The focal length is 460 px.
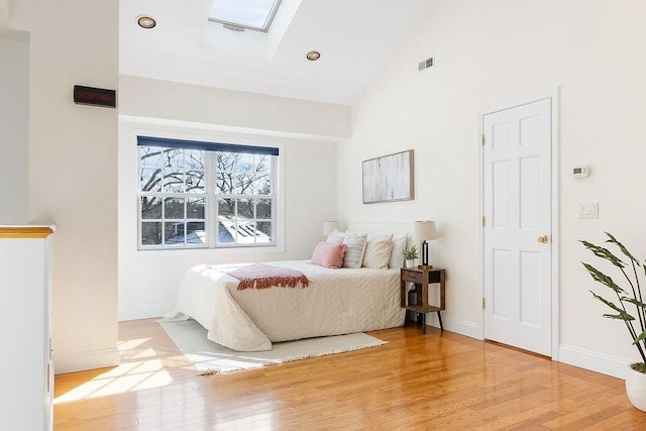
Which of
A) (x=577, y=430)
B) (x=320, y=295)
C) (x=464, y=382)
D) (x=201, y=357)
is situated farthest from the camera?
(x=320, y=295)

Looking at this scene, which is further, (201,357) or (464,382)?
(201,357)

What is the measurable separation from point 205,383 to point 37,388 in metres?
1.32

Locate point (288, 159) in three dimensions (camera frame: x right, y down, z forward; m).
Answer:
(-0.47, -0.75, 6.16)

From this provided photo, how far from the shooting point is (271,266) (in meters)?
4.70

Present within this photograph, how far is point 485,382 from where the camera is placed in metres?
3.06

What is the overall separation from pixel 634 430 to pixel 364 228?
3.78 metres

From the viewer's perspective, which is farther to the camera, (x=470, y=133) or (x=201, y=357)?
(x=470, y=133)

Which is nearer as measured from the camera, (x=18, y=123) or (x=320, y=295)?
(x=18, y=123)

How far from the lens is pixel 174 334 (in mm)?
4367

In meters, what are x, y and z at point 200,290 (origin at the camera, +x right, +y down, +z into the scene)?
(-1.18, 0.72, 4.38)

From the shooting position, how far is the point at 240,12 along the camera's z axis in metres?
4.78

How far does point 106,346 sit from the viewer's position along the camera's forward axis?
3.39 meters

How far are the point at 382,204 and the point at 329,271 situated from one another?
1369mm

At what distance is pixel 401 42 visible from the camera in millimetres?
5172

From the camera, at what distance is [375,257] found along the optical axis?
16.0 feet

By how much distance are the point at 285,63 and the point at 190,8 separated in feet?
4.19

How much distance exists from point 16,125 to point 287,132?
9.75ft

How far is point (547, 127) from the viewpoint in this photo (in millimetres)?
3588

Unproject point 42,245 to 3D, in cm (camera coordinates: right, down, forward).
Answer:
(-116, 13, 190)

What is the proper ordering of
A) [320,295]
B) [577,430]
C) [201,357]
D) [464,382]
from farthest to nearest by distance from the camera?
[320,295] → [201,357] → [464,382] → [577,430]

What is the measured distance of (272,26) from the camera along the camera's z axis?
16.4 ft

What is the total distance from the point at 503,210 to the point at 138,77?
3.90m
